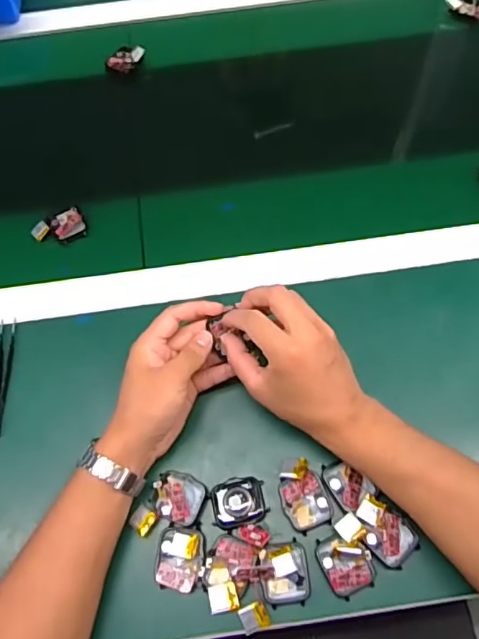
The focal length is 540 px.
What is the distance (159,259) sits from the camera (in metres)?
0.597

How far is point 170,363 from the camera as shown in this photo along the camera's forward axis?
44.8cm

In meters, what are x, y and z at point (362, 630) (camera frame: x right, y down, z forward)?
(0.133, 0.335, 0.579)

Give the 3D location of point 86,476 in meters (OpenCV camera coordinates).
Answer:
(-0.118, 0.121, 0.417)

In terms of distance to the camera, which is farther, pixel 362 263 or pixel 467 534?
pixel 362 263

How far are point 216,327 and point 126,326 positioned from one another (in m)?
0.124

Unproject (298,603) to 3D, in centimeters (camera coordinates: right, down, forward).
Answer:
(4.6, 22.2, 42.1)

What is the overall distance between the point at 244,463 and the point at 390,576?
14.6cm

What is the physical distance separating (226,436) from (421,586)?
197mm

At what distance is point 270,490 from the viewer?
1.512 ft

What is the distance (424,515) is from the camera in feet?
1.313

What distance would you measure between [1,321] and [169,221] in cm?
20.4

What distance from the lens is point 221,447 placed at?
481 mm

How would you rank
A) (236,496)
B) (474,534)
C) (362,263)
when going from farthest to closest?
1. (362,263)
2. (236,496)
3. (474,534)

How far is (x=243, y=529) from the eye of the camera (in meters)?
0.447

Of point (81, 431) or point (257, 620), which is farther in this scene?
point (81, 431)

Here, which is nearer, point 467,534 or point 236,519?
point 467,534

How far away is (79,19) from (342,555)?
75.1cm

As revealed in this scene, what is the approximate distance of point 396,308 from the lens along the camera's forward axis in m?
0.519

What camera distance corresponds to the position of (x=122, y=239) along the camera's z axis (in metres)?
0.586

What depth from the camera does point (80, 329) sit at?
21.26 inches

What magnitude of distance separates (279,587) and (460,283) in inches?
12.85

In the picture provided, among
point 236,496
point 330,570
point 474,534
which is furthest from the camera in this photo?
point 236,496
